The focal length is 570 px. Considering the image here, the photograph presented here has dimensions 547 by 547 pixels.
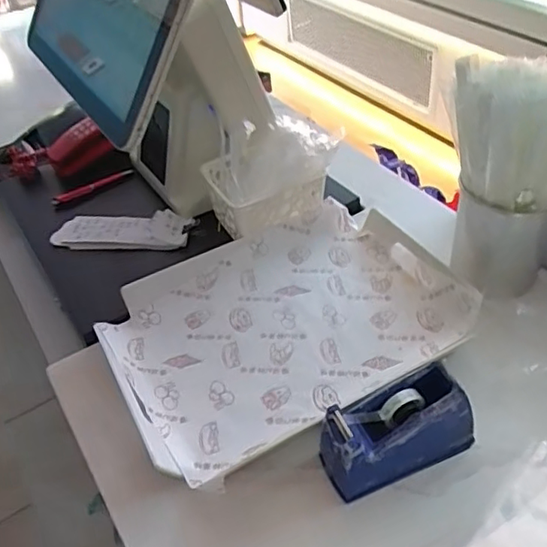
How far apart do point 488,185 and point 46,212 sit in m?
0.68

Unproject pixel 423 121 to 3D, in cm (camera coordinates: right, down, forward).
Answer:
(68.8, -69.8, 259.4)

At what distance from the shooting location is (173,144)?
80.2 centimetres

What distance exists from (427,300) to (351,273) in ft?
0.34

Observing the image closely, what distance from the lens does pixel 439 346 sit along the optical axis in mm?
616

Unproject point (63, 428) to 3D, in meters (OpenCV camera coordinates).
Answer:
(-0.662, 0.489, 1.783)

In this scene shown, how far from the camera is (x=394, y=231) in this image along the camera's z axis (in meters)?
0.73

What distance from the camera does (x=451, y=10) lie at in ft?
6.03

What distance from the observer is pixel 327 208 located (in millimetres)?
736

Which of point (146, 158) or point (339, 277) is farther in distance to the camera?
point (146, 158)

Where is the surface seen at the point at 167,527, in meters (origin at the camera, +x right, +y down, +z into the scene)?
(-0.093, 0.223, 0.496)

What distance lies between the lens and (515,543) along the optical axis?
0.47 m

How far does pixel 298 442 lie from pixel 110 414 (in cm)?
20.0

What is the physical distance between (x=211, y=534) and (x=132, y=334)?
0.25m

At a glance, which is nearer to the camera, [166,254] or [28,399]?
[166,254]

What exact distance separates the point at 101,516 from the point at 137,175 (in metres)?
1.04

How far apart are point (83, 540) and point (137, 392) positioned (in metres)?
1.14

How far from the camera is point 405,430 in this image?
0.48 metres

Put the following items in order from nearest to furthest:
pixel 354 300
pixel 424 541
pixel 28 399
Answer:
pixel 424 541 → pixel 354 300 → pixel 28 399

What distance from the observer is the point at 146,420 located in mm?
554

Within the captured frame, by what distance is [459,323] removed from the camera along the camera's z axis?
62.3 cm

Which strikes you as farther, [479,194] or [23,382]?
[23,382]

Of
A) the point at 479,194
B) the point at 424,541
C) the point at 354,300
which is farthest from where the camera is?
the point at 354,300
